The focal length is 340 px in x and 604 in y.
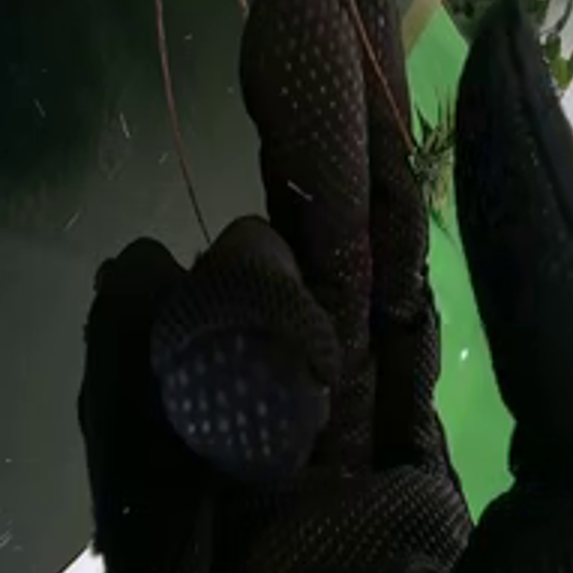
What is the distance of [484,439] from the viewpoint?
1.22m

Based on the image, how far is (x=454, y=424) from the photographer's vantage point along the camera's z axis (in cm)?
122.3

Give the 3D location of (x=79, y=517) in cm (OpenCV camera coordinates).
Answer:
(-13.9, 8.7, 23.2)

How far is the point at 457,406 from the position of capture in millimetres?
1229

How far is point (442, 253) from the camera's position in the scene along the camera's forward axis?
1.27 meters

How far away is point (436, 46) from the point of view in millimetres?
1280

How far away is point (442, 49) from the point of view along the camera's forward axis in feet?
4.19

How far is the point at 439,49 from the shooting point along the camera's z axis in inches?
50.32

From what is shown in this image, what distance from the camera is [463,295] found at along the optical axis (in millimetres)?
1259

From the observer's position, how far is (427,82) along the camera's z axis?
4.147 feet
